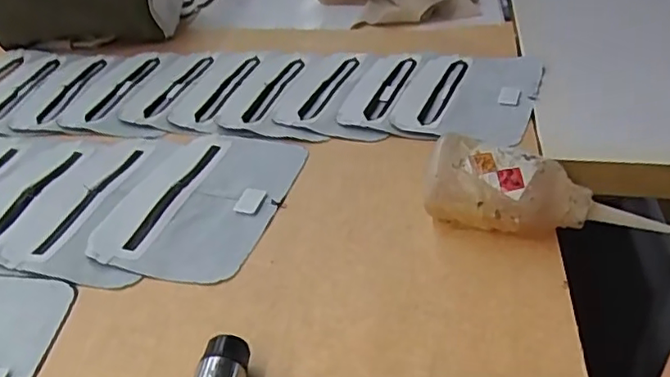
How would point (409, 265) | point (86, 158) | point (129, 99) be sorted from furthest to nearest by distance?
1. point (129, 99)
2. point (86, 158)
3. point (409, 265)

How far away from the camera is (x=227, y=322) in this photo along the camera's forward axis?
0.395 m

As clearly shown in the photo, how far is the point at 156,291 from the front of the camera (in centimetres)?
42.0

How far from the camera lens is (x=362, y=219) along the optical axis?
1.565ft

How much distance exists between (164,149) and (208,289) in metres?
0.206

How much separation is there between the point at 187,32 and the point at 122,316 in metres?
0.527

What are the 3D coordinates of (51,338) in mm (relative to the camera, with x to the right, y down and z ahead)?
(-187, 98, 391)

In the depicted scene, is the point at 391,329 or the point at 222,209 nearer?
the point at 391,329

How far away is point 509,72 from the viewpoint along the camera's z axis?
0.640 metres

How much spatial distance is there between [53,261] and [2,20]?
1.474ft

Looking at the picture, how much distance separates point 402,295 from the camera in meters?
0.406

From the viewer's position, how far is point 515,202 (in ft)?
1.348

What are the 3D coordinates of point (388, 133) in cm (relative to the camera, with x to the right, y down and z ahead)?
(5.2, -5.3, 57.2)

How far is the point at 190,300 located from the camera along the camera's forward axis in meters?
0.412

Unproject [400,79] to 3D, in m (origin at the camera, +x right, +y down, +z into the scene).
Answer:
(0.073, -0.120, 0.659)

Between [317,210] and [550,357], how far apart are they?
0.213m

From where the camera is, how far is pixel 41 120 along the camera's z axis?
634 millimetres

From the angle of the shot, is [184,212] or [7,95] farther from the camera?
[7,95]

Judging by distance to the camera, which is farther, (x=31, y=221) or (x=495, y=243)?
(x=31, y=221)

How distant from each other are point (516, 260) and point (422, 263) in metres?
0.066

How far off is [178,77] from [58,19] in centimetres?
20.2

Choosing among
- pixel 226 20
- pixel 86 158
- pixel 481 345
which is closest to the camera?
pixel 481 345

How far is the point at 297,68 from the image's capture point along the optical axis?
0.695m
